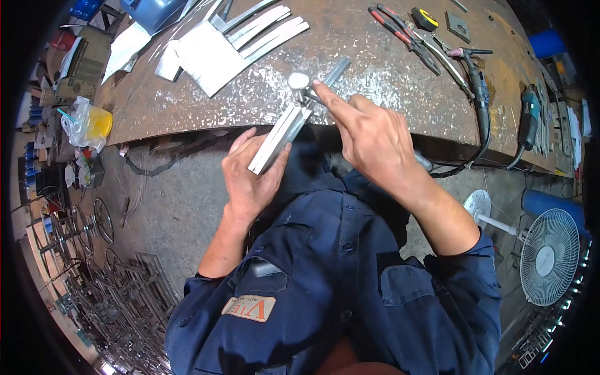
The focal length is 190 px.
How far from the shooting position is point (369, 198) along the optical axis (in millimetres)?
485

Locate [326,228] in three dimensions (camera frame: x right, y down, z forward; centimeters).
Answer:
(3.5, 6.8, 31.2)

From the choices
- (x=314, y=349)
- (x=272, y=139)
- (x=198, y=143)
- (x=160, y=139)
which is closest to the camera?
(x=314, y=349)

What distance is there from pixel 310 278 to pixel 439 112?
37.4 cm

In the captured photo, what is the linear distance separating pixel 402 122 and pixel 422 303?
0.219 meters

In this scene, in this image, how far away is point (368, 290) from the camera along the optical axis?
183 mm

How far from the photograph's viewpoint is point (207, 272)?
315 mm

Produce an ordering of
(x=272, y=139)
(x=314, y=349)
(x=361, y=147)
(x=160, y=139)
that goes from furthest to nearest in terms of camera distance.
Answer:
(x=160, y=139), (x=272, y=139), (x=361, y=147), (x=314, y=349)

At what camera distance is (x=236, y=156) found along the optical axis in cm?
23.8

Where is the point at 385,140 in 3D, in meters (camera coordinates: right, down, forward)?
(0.087, -0.050, 0.190)

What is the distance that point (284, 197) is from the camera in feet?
1.704

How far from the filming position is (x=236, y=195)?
0.257 meters

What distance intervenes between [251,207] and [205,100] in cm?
24.1

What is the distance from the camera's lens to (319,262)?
251 millimetres

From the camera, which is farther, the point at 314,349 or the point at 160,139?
the point at 160,139

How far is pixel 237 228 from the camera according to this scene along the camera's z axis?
28.0cm

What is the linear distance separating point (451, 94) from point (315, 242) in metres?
0.404

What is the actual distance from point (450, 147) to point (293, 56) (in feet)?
3.612

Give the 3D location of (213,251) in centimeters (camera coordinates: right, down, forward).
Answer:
(-16.9, 12.0, 31.3)

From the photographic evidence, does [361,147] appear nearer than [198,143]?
Yes

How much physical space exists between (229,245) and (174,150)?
1.067m

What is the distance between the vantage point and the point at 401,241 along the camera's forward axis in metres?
0.513

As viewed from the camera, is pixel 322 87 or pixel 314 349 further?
pixel 322 87
